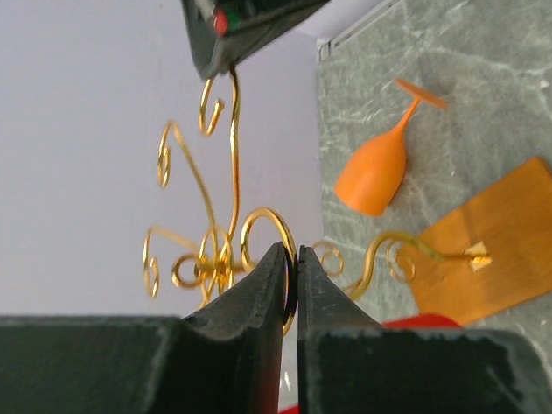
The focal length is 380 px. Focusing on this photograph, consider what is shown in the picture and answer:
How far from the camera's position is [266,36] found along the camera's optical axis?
0.170 meters

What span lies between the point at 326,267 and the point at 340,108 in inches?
10.98

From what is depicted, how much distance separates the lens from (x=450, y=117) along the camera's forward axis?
456 millimetres

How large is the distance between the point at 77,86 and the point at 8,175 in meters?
0.141

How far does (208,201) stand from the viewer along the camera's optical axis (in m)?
0.583

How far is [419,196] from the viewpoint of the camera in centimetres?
49.5

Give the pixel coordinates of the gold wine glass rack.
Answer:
(233, 171)

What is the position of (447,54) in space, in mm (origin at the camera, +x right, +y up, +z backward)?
(219, 194, -462)

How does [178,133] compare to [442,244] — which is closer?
[442,244]

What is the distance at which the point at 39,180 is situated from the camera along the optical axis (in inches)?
19.12

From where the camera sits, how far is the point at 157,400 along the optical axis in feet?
0.102

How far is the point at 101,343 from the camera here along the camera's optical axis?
0.113ft

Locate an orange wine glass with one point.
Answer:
(373, 175)

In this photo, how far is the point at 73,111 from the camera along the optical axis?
1.681 ft

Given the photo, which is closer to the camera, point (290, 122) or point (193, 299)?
point (193, 299)

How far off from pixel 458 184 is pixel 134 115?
446mm

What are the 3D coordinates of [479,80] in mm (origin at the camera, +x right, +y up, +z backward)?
(240, 150, -423)

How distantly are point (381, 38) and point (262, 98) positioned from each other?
219 mm

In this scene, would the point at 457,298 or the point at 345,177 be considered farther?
the point at 345,177
